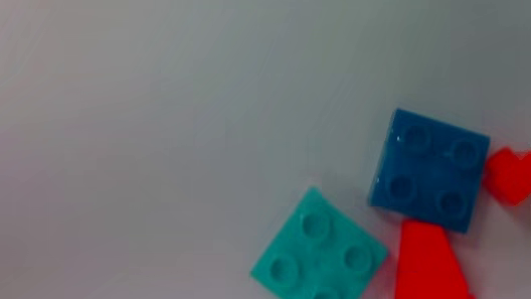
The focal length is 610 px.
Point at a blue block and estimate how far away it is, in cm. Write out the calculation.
Location: (432, 162)
Opposite edges: (381, 155), (479, 186)
Size in the image = sqrt((479 - 381)^2 + (186 - 155)^2) = 103 px
Actual size ≈ 3.1 cm
Depth = focal length * actual size / size in the image = 610 * 3.1 / 103 = 18.4 cm
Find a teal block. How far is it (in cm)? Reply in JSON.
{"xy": [320, 258], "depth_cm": 18.3}
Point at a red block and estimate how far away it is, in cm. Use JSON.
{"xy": [515, 175], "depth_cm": 18.9}
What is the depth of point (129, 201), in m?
0.195
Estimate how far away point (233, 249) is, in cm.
19.3
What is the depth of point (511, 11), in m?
0.212
